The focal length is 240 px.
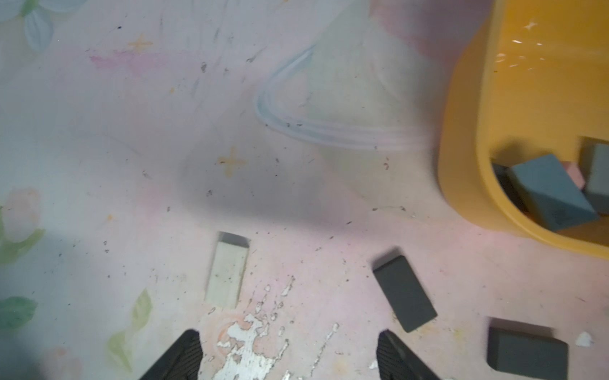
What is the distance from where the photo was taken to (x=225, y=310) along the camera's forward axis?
0.187 meters

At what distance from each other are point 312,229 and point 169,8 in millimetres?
229

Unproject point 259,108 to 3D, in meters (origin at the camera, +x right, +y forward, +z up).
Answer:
(-0.039, 0.204, 0.065)

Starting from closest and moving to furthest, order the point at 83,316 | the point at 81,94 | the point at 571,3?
the point at 571,3 < the point at 83,316 < the point at 81,94

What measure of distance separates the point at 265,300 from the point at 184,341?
0.371 feet

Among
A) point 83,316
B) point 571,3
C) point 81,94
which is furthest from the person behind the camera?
point 81,94

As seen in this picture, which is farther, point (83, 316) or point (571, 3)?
point (83, 316)

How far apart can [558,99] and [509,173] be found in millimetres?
74

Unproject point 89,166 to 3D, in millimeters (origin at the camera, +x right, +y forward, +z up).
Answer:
(-189, 203, 20)

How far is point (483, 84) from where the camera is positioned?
0.133 meters

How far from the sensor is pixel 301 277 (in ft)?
0.618

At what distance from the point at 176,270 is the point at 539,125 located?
29.8 cm

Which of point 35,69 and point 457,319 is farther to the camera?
point 35,69

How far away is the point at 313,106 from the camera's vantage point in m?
0.202

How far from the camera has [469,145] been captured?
0.137 m

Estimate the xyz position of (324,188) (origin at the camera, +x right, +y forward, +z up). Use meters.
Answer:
(0.015, 0.195, 0.001)

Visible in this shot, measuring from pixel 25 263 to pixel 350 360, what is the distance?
28.1 cm

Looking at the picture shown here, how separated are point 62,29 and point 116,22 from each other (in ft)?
0.178

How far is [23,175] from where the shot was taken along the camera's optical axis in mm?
203

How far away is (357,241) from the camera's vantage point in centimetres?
19.0

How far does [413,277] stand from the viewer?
17.8 centimetres

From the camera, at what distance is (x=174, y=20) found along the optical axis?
21.5 centimetres

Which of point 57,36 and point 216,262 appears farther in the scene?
point 57,36
